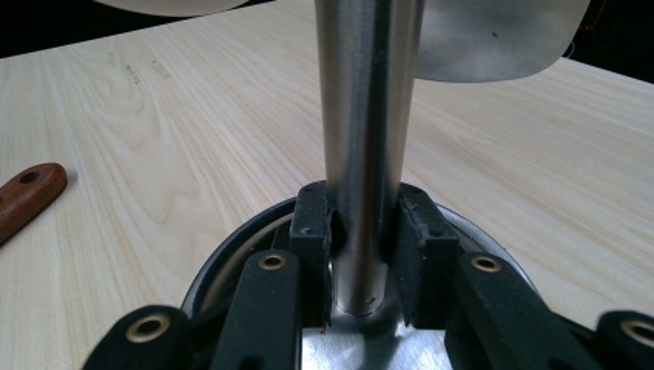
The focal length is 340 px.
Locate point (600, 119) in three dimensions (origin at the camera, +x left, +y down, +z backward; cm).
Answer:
(-19.2, -4.6, -23.3)

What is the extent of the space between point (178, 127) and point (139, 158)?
0.038 m

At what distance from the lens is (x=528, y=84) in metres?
0.274

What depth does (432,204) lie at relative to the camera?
0.272ft

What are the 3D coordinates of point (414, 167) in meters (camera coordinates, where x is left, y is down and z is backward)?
(-0.053, -0.011, -0.202)

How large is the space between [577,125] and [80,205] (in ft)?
1.043

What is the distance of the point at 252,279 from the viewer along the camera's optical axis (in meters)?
0.063

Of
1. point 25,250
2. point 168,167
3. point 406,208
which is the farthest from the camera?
point 168,167

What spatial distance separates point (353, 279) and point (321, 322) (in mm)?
17

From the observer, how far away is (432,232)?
71 millimetres

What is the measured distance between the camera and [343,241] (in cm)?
8.3

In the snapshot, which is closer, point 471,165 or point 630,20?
point 471,165

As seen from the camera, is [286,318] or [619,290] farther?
[619,290]

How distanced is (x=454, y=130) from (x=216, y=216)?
6.45 inches

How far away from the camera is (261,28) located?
0.395 meters

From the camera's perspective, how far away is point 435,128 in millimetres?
231

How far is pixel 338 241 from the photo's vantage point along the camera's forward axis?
84mm

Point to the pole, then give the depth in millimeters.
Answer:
(367, 116), 62 millimeters
